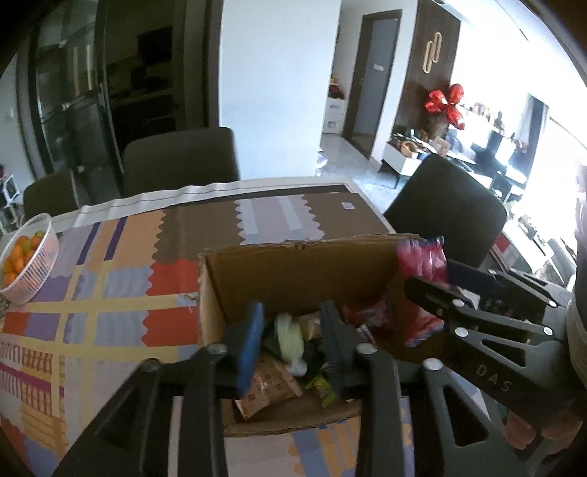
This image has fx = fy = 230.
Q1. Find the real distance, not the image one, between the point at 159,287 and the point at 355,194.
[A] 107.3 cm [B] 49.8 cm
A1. [B] 49.8 cm

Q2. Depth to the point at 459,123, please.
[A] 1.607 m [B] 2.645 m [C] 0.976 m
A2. [A] 1.607 m

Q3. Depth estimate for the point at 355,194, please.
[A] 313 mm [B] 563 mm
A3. [B] 563 mm

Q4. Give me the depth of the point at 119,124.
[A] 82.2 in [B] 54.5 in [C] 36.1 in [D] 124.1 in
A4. [A] 82.2 in

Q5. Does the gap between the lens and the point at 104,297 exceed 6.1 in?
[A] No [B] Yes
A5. [B] Yes

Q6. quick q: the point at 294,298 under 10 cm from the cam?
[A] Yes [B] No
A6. [B] No

